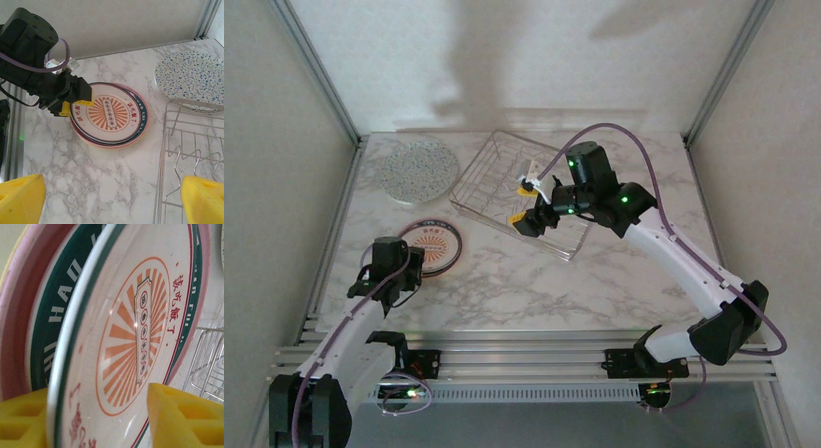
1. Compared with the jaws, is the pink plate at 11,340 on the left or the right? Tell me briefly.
I'd say left.
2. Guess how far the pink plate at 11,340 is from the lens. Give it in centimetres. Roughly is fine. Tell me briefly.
7 centimetres or so.
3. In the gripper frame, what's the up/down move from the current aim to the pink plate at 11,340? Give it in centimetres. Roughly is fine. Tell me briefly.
Go 4 centimetres up.
